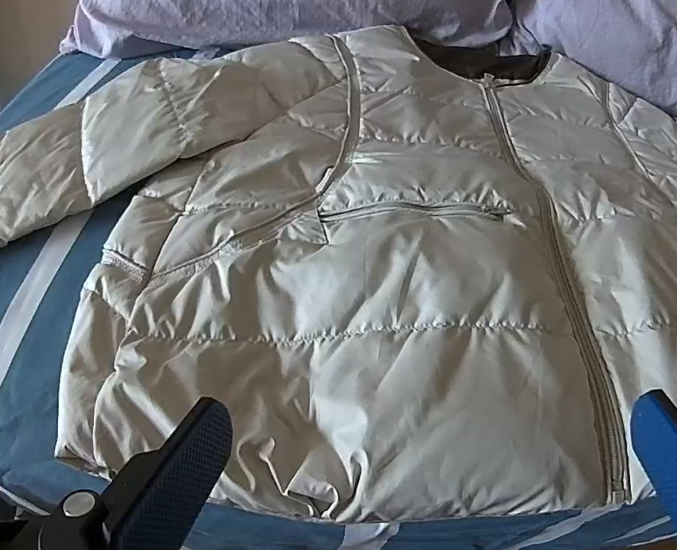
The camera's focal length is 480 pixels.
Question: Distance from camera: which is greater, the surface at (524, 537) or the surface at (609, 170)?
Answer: The surface at (609, 170), by depth.

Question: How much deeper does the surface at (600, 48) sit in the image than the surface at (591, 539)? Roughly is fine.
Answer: by 8 inches

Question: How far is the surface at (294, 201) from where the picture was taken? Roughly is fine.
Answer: It's 14 inches away.

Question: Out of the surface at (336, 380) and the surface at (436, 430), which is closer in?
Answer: The surface at (436, 430), it seems.

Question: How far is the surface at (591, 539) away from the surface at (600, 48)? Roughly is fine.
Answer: Roughly 22 inches in a straight line.

